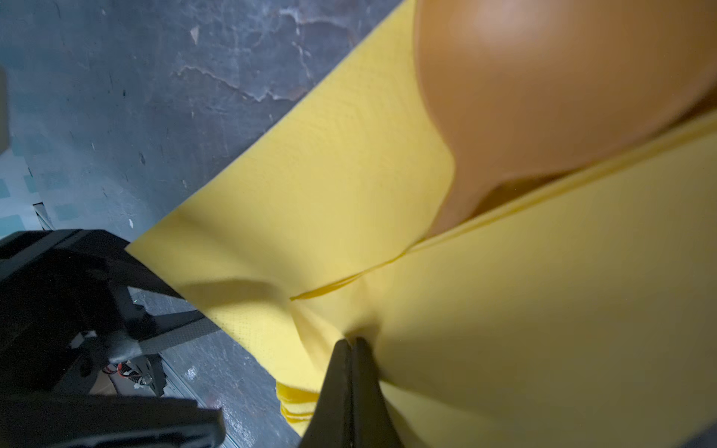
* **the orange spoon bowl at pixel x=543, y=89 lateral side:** Right
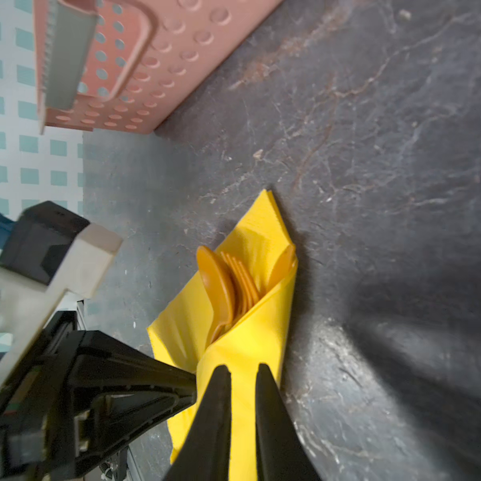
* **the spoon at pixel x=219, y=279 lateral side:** Left
